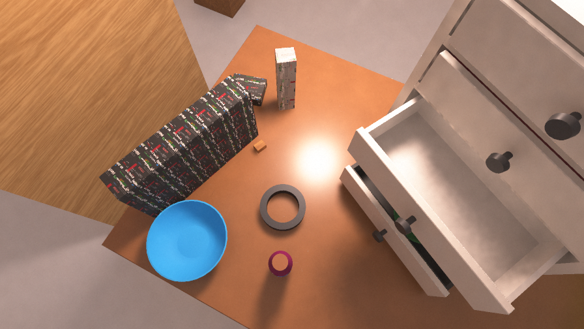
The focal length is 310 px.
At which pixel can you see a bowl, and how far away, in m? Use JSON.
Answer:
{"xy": [186, 240], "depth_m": 0.697}

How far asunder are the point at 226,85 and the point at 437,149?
0.42 m

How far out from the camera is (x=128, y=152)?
1170mm

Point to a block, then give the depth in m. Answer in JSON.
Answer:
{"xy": [259, 146], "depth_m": 0.770}

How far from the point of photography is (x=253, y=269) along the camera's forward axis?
68.1 centimetres

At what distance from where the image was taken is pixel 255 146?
77.0 centimetres

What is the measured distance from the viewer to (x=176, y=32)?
1.13 m

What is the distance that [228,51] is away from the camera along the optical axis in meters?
1.73

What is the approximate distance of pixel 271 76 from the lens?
0.87 metres

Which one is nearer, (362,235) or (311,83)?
(362,235)

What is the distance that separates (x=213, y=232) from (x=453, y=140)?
20.92 inches

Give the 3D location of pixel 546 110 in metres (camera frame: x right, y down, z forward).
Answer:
(0.275, -0.058, 0.330)

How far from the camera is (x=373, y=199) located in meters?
0.64

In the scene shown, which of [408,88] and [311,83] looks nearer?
[408,88]

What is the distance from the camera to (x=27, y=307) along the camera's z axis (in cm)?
124.8

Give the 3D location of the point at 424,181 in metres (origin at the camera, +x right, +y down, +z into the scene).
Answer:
(0.230, 0.029, 0.531)

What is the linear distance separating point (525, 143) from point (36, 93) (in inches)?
39.55

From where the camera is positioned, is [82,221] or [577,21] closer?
[577,21]

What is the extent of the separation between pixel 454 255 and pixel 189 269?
0.52m

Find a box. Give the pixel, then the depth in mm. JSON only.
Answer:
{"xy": [185, 150], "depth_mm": 587}
